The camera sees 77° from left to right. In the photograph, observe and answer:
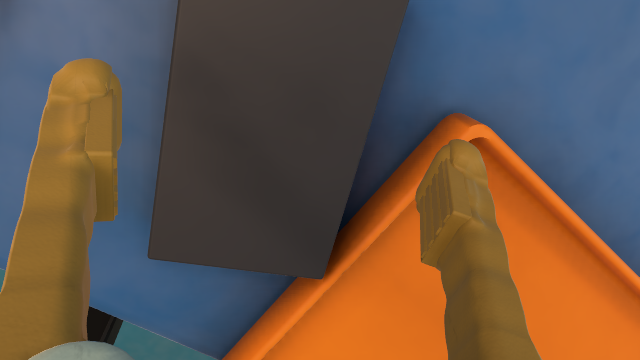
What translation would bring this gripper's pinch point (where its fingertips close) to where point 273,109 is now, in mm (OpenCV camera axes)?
(-9, -17, 40)

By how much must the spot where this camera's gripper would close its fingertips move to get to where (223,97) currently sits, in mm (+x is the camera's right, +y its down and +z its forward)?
(-30, -21, 35)

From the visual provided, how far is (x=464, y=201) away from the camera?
0.11 meters

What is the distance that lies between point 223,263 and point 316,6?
0.419 ft

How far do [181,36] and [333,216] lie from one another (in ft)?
0.35

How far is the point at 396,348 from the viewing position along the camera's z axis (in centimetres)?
27.9

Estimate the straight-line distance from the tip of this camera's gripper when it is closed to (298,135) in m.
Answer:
0.05

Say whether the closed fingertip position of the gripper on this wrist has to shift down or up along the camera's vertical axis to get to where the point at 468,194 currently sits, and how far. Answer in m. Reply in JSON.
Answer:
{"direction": "down", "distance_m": 0.018}

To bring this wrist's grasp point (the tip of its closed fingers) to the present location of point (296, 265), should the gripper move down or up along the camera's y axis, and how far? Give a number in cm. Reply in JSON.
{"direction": "down", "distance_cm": 5.8}

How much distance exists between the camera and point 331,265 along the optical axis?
22.0 centimetres

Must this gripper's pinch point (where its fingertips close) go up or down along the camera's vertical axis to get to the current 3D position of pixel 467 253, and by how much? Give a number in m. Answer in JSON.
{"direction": "down", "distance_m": 0.032}

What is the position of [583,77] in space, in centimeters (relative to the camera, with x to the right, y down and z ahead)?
(14.8, -5.7, 22.5)

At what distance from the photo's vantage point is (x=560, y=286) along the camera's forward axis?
11.03 inches

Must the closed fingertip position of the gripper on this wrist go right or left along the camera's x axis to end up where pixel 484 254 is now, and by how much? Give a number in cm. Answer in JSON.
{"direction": "right", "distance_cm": 5.2}

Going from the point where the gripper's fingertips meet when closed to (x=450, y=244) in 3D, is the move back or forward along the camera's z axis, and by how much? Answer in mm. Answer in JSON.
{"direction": "back", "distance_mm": 21}

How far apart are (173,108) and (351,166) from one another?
83 mm

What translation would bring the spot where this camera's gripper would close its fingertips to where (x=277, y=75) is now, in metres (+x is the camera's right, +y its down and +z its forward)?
(-0.007, -0.031, 0.035)

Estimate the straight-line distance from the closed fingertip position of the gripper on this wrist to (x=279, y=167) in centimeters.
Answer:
5.3

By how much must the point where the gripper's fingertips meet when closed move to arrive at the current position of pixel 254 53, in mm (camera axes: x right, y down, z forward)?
(-16, -38, 30)

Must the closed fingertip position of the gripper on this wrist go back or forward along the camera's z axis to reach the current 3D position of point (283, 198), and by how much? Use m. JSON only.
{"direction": "forward", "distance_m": 0.058}
